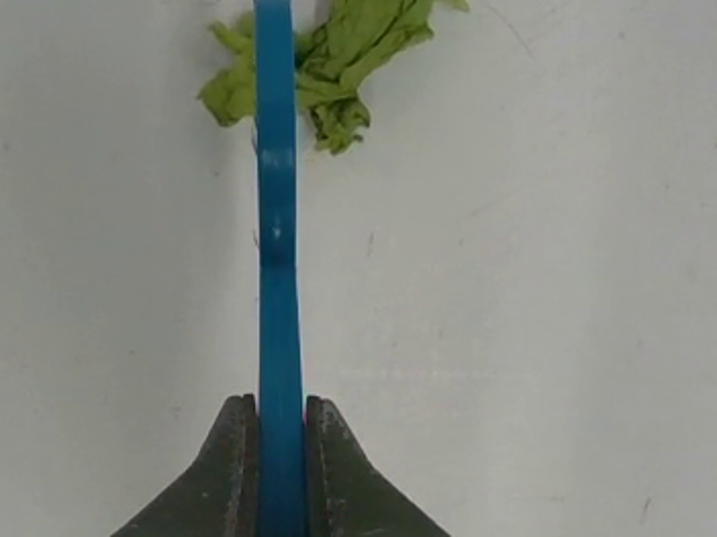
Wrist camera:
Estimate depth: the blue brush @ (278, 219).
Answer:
About 163 millimeters from the camera.
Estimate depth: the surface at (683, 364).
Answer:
About 370 millimeters from the camera.
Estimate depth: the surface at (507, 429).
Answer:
About 363 millimeters from the camera.
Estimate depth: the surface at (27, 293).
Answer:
About 344 millimeters from the camera.
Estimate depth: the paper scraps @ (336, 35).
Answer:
About 330 millimeters from the camera.
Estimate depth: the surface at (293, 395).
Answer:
About 133 millimeters from the camera.
